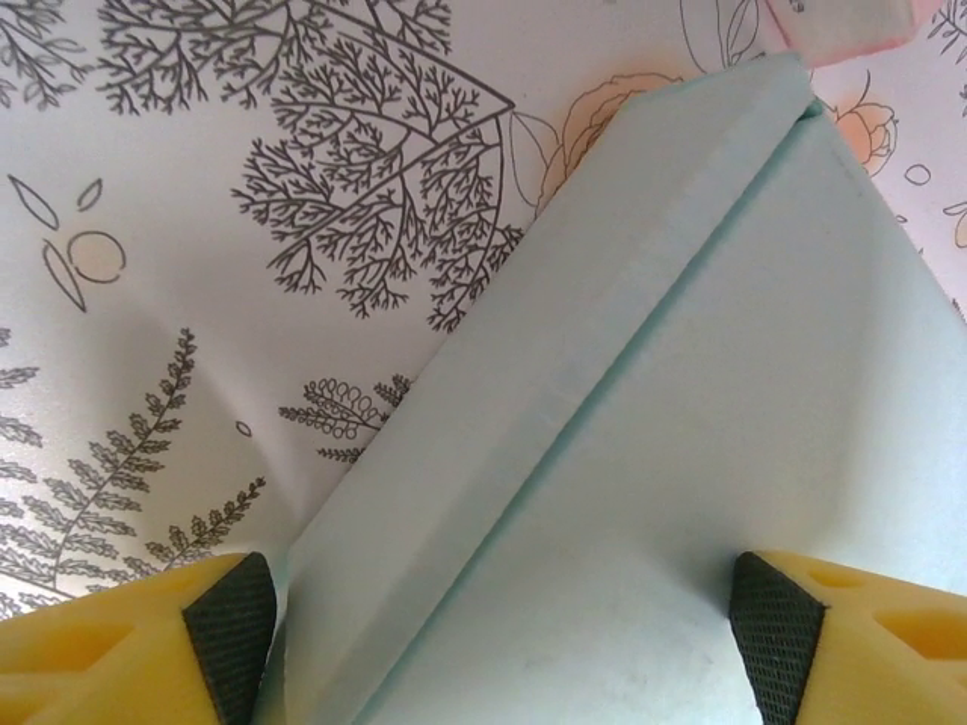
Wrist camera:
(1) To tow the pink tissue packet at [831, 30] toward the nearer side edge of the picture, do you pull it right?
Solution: yes
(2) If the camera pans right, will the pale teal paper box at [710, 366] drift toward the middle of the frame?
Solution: yes
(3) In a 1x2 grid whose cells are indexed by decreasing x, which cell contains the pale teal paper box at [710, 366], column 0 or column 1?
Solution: column 0
